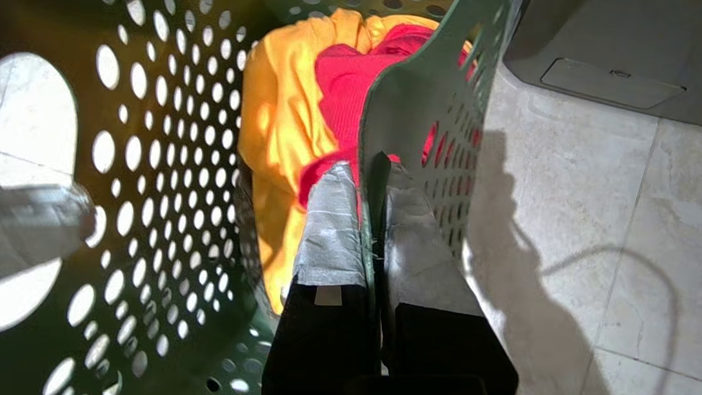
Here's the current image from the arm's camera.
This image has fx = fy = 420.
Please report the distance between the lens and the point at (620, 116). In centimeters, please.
71.8 cm
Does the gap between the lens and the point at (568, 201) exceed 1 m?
no
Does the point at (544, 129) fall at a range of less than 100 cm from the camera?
yes
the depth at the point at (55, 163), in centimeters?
93.6 cm
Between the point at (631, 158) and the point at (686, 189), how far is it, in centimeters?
9.5 cm
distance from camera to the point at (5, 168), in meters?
0.962 m
